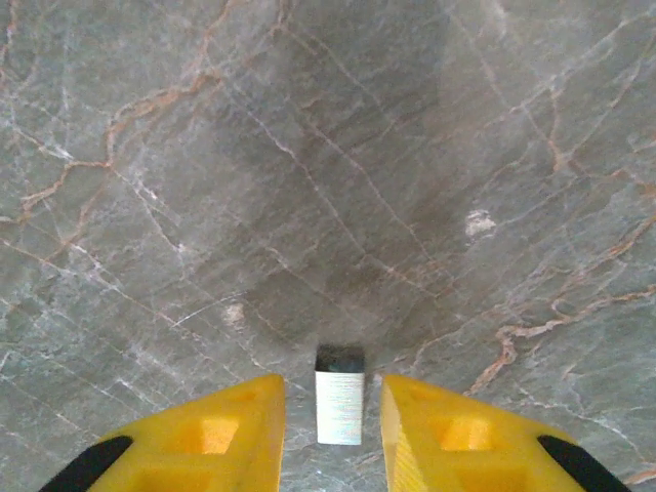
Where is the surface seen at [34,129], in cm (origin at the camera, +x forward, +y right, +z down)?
(8.2, -6.2, -2.3)

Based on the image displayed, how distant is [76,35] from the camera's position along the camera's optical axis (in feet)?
0.24

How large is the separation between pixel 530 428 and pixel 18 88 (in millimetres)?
114

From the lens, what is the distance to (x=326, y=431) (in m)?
0.11

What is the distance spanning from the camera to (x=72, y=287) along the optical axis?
0.10m

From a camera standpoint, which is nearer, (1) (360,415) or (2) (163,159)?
(2) (163,159)

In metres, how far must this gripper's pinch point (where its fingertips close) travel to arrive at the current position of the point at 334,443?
0.02

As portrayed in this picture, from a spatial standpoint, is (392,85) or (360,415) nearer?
(392,85)

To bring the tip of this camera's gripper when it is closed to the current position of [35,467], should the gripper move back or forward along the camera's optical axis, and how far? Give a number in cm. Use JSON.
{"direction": "forward", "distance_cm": 3.6}

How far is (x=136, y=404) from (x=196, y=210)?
0.214ft

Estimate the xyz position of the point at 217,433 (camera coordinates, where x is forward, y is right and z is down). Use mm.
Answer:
(71, -21, 34)

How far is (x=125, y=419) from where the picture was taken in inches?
4.62

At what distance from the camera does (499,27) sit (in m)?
0.07

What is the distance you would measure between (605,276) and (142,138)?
0.341 ft

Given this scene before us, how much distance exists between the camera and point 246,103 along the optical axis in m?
0.08

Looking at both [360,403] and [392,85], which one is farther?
[360,403]

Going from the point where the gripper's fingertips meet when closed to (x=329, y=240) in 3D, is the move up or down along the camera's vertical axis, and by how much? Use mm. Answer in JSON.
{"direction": "up", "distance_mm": 36}

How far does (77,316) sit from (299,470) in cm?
7.8

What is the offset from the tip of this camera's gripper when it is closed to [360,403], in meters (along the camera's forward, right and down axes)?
(0.008, 0.007, 0.006)

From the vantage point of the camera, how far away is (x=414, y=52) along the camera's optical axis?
2.83 inches

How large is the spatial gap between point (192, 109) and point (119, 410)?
91 millimetres

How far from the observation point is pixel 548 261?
0.09 metres

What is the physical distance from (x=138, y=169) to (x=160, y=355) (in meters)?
0.05

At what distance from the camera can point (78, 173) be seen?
0.09m

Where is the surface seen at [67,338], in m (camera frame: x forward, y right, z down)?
(0.106, -0.071, 0.026)
